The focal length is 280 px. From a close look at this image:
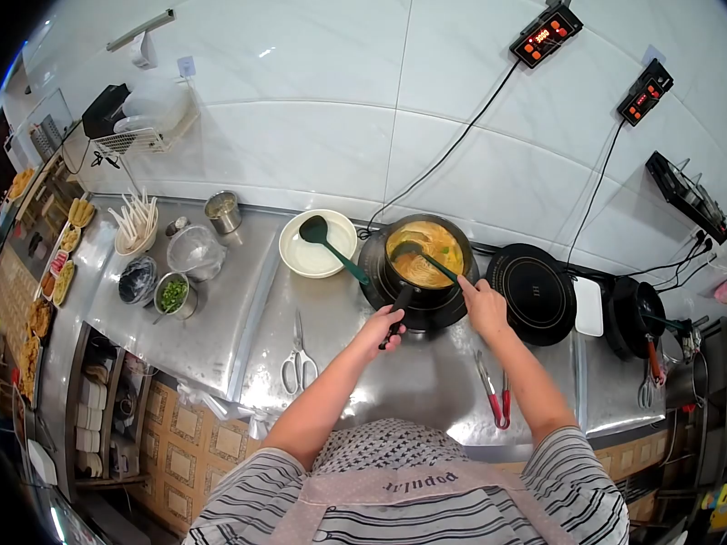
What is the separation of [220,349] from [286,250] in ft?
1.097

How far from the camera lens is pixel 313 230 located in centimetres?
79.8

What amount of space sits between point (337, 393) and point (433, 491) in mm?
223

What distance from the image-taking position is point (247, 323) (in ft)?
2.363

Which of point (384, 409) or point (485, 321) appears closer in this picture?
point (485, 321)

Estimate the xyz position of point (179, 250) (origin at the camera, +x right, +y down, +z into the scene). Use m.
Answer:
(-0.590, -0.067, 0.750)

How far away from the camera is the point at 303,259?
2.528ft

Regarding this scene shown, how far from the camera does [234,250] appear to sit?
831mm

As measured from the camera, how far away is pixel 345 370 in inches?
16.46

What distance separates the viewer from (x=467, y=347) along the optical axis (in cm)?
68.2

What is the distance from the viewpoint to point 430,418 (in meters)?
0.622

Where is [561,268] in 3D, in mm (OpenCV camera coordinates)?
(629, -13, 733)

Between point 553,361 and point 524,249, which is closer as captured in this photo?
point 553,361

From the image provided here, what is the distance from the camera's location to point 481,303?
477 mm

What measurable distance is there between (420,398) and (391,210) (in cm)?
51.2

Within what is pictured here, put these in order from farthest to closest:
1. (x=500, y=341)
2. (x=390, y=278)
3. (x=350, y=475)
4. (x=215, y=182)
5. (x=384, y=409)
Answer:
(x=215, y=182)
(x=390, y=278)
(x=384, y=409)
(x=500, y=341)
(x=350, y=475)

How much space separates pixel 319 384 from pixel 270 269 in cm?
49.5

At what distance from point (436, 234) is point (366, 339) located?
36.6 centimetres

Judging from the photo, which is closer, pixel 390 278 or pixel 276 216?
pixel 390 278

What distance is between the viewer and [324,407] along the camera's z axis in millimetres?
370

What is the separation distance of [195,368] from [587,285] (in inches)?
50.74

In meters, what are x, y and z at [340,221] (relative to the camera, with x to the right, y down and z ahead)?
(-0.068, -0.147, 0.796)

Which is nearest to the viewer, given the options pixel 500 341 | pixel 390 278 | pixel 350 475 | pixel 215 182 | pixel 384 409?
pixel 350 475
